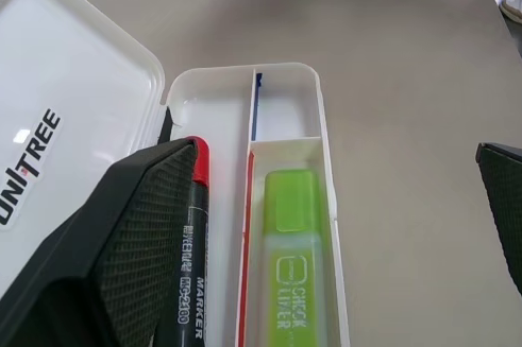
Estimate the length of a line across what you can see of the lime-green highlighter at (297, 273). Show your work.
True span ≈ 2.3 cm
Edges: (264, 273), (322, 273)
Span in the image = 322 - 264 = 58 px
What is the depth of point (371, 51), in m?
0.27
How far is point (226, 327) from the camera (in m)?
0.16
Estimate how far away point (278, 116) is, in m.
0.23
